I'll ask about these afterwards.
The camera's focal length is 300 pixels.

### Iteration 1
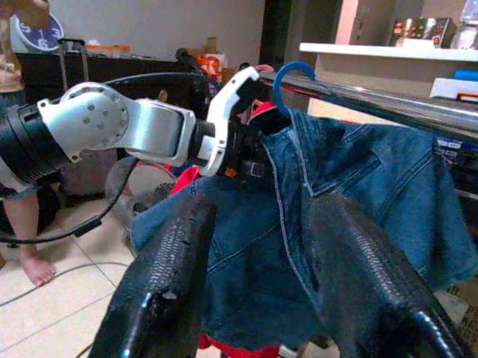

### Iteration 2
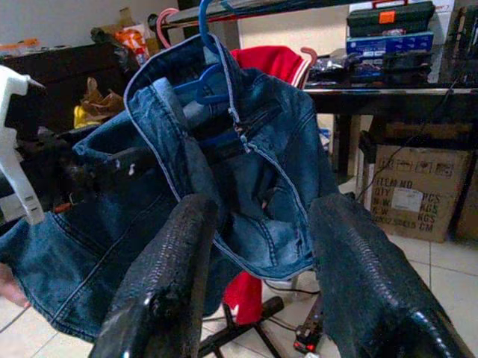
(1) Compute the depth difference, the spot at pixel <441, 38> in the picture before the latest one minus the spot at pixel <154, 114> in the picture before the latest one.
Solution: The depth of the spot at pixel <441, 38> in the picture before the latest one exceeds that of the spot at pixel <154, 114> in the picture before the latest one by 30.6 inches.
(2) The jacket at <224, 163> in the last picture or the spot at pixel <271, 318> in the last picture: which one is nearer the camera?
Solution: From the camera's viewpoint, the closer of the jacket at <224, 163> in the last picture and the spot at pixel <271, 318> in the last picture is the jacket at <224, 163> in the last picture.
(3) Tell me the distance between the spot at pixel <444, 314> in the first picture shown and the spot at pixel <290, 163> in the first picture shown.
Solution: The vector from the spot at pixel <444, 314> in the first picture shown to the spot at pixel <290, 163> in the first picture shown has a length of 11.3 inches.
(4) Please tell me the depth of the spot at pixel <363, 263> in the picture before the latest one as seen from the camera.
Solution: The estimated depth of the spot at pixel <363, 263> in the picture before the latest one from the camera is 2.6 inches.
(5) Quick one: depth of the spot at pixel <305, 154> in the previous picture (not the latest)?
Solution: Measured from the camera, the spot at pixel <305, 154> in the previous picture (not the latest) is 13.4 inches away.
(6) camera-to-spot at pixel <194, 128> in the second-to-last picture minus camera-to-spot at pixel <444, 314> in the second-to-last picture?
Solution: The difference in camera distance, the spot at pixel <194, 128> in the second-to-last picture minus the spot at pixel <444, 314> in the second-to-last picture, is 10.0 inches.
